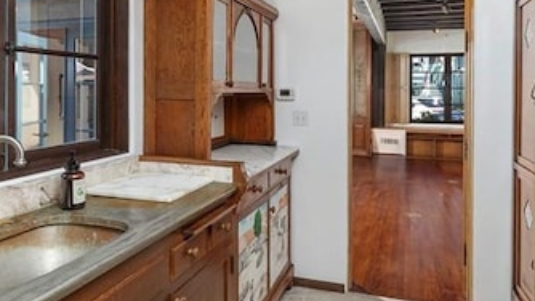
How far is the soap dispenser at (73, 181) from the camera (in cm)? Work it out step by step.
Endpoints: (73, 154), (73, 210)
True size ≈ 20.9 cm
Size in pixels = 210 - 154 = 56 px
Focal length ≈ 440 px
Depth = focal length * true size / size in pixels = 440 * 20.9 / 56 = 164.2 cm
